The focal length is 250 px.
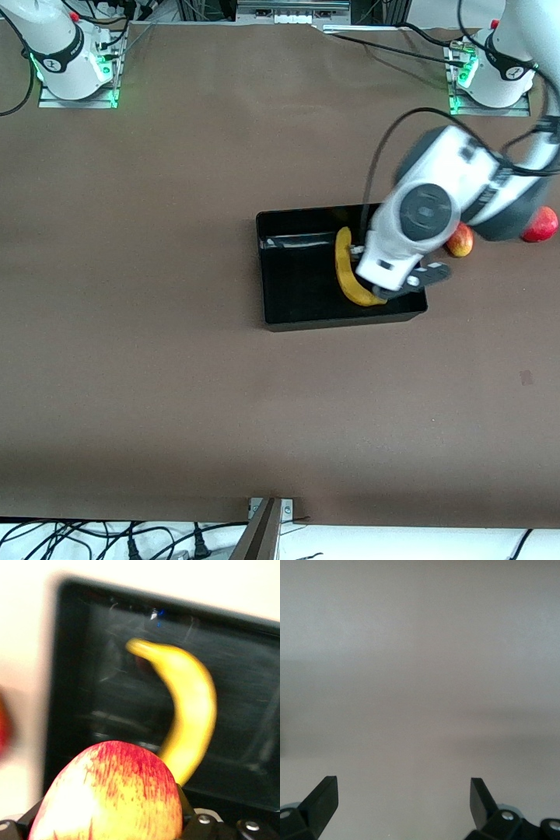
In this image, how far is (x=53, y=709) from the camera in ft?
0.764

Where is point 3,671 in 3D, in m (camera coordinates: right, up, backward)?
(-0.172, 0.036, -0.305)

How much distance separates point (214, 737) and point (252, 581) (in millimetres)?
177

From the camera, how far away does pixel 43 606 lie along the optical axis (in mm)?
271

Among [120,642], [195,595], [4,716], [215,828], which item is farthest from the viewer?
[4,716]

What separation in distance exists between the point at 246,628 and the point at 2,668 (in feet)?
0.950

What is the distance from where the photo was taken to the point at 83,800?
9.1cm

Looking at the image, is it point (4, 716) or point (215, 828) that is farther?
point (4, 716)

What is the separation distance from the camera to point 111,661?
28.6 centimetres

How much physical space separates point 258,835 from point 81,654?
0.238 m

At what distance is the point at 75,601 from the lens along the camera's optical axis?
0.223m

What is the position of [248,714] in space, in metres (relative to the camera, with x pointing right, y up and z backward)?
(0.128, -0.017, -0.295)

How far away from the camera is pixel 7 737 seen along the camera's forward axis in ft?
1.007

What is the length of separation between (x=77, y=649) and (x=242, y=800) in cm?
29.4

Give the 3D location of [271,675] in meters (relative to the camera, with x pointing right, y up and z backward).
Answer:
(0.145, 0.027, -0.277)

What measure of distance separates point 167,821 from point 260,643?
23.0 cm

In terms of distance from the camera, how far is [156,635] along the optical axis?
0.270 metres

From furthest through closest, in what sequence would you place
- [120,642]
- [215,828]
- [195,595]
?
1. [120,642]
2. [195,595]
3. [215,828]

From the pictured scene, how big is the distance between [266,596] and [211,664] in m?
0.085

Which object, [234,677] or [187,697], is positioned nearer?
[187,697]

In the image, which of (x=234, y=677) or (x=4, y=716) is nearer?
(x=234, y=677)

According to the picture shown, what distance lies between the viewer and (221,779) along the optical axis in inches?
13.06

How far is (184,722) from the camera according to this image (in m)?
0.273
